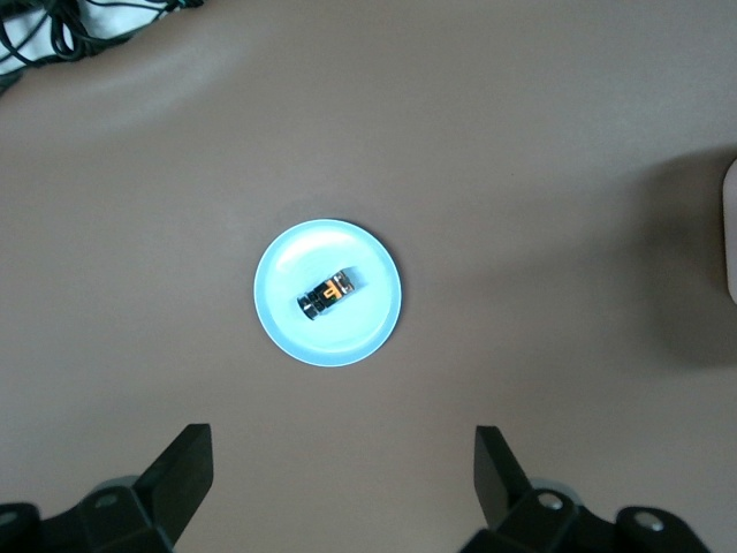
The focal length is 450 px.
Report fingertip-to-light blue plate near x=313, y=250 range. Measure in cm. Answer: 41.2 centimeters
